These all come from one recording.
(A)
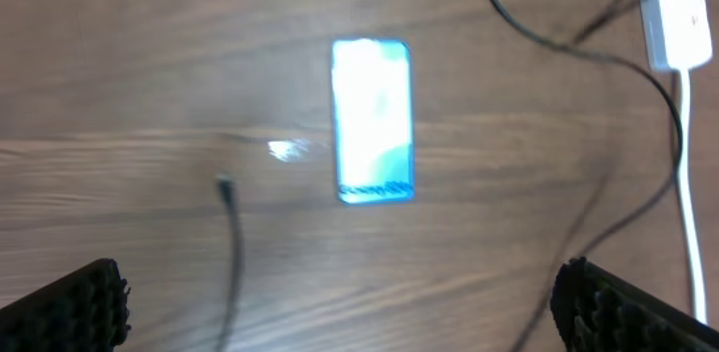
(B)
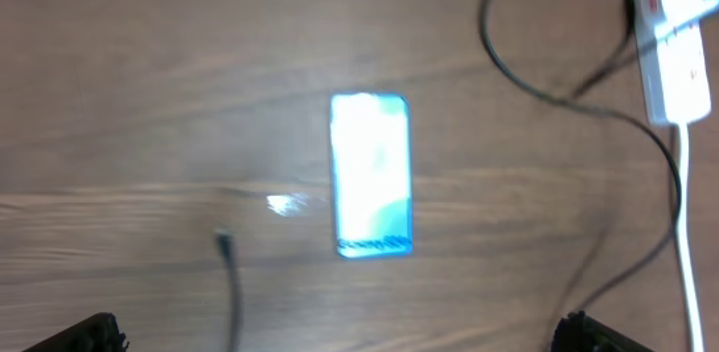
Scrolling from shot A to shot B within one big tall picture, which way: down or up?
up
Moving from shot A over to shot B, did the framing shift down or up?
up
